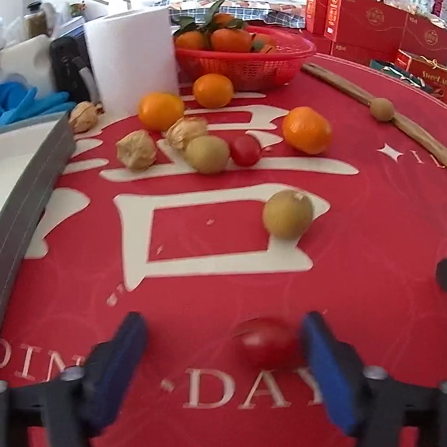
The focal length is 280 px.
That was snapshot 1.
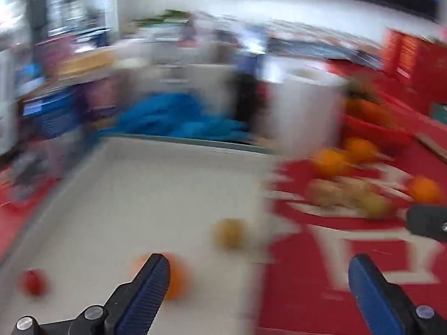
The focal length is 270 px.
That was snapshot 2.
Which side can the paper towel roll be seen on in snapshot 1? left
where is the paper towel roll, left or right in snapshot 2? right
